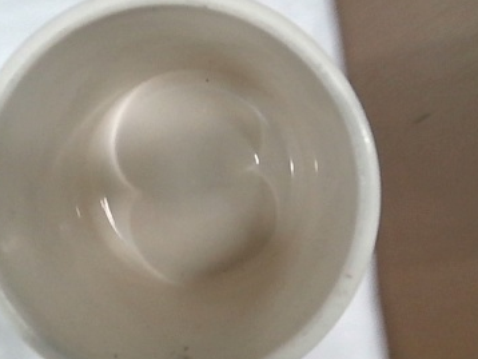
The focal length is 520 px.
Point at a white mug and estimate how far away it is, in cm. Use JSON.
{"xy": [172, 170], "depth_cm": 18.1}
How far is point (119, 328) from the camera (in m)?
0.14
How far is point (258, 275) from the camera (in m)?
0.17
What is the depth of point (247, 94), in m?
0.17
